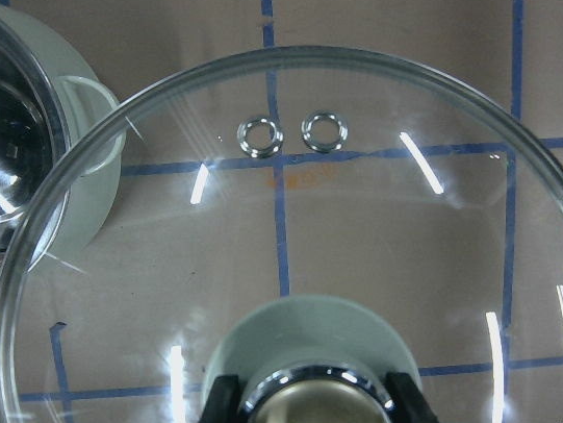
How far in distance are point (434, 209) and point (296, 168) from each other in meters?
0.146

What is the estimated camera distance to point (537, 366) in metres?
0.523

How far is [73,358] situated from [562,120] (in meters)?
0.553

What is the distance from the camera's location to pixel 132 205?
48.0 centimetres

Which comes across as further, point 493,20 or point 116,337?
point 116,337

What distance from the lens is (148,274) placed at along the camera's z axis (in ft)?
1.615

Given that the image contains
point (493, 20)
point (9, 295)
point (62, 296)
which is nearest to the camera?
point (9, 295)

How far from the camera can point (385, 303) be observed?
1.659 feet

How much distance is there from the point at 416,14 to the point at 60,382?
518mm

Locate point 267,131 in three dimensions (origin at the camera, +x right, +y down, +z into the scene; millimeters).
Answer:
(-7, -40, 245)

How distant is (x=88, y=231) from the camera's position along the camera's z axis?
46.9 centimetres

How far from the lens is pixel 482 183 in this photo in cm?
46.9

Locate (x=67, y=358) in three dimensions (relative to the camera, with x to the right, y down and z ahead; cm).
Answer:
(-22.7, 15.6, 50.5)

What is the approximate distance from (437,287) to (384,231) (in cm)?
8.3

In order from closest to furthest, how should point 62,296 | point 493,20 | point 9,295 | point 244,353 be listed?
point 244,353
point 9,295
point 493,20
point 62,296

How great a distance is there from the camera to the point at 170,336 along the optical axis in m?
0.504

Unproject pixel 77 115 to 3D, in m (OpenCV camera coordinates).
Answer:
(-0.148, -0.070, 0.352)

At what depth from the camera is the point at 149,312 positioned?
49.9cm

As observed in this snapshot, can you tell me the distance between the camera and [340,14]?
457mm

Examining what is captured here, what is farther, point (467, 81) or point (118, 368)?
point (118, 368)

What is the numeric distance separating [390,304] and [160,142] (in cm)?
28.3

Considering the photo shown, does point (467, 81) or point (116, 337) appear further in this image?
point (116, 337)

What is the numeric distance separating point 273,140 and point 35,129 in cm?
28.0
